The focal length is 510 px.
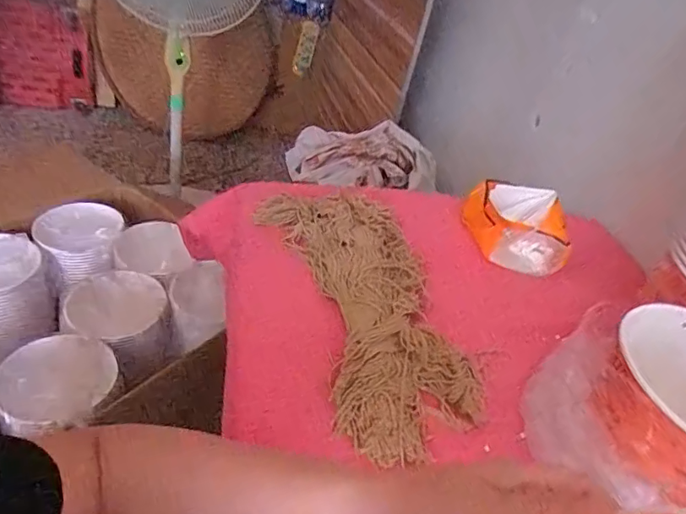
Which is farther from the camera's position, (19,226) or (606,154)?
(606,154)

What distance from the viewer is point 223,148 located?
2474 mm

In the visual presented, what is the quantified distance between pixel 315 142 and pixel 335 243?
0.915 meters

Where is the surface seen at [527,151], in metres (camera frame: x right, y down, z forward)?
(0.464, -0.264, 1.270)

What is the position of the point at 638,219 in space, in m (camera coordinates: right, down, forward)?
(0.786, -0.100, 1.346)

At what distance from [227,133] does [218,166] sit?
22.3cm

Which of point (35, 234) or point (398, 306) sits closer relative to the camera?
point (398, 306)

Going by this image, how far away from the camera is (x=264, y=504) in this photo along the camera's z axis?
0.977ft

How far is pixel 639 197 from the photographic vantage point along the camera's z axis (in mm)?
1319

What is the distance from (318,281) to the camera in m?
0.576

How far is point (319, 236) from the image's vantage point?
0.623m

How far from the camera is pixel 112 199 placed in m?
1.243

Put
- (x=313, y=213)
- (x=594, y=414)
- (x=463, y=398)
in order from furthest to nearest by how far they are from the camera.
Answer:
(x=313, y=213) > (x=463, y=398) > (x=594, y=414)

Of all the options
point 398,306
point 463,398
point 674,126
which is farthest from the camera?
point 674,126

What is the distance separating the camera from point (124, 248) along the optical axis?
0.996 meters

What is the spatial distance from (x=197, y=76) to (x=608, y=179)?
5.586ft

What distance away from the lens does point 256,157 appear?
2.550 meters

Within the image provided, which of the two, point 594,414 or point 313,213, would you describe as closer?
point 594,414

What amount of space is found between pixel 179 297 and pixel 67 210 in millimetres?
338

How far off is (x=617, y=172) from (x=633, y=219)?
14.5 cm

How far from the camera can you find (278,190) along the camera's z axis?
70.8 centimetres

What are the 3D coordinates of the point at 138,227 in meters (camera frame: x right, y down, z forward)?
(-0.414, -0.059, 1.023)

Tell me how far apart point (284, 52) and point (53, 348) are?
7.110 ft
